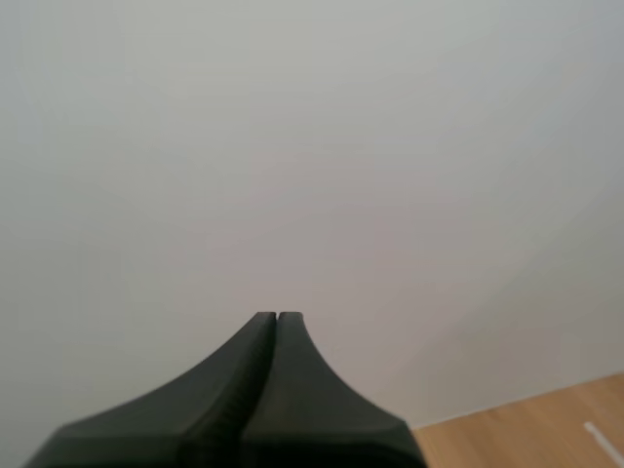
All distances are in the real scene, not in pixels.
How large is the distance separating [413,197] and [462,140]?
65 millimetres

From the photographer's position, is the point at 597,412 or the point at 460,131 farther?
the point at 597,412

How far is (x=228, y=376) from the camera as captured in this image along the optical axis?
0.244 ft

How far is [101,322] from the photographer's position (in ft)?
1.174

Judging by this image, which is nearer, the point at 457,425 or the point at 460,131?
the point at 460,131

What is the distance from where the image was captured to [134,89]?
253 mm

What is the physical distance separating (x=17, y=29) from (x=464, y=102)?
31.2 centimetres

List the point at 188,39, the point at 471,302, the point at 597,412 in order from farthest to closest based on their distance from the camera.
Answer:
the point at 597,412 → the point at 471,302 → the point at 188,39

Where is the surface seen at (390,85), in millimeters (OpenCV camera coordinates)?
(55, -111, 287)

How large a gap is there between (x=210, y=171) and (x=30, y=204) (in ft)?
0.446

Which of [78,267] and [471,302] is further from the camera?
[471,302]

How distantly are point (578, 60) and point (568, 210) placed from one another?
17.4 cm

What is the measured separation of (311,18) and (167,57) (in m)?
0.098

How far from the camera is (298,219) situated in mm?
342

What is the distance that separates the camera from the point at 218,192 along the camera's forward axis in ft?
1.011

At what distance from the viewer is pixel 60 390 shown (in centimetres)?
40.0

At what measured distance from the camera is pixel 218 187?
30.5 centimetres

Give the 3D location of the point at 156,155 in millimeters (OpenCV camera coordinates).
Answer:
(-120, -56, 280)

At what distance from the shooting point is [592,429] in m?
0.499

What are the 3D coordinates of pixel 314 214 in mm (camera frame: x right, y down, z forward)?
(-4, -16, 341)

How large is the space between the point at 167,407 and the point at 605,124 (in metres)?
0.438

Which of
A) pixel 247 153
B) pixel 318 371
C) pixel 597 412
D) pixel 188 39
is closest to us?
pixel 318 371

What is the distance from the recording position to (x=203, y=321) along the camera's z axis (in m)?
0.385
